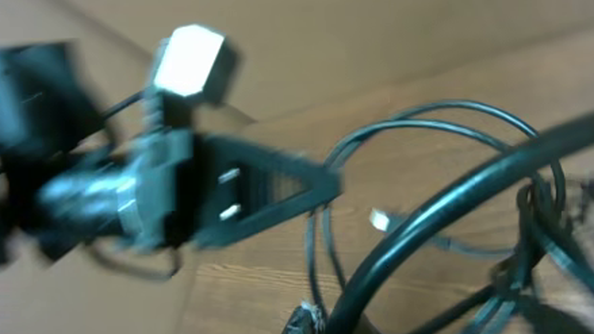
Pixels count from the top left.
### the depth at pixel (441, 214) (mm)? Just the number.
82

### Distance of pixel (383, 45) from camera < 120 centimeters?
yep

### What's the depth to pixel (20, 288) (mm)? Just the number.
865

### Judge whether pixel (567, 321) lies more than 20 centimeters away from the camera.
yep

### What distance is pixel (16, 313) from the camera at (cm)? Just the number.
85.8

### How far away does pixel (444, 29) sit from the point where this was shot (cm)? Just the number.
67.4

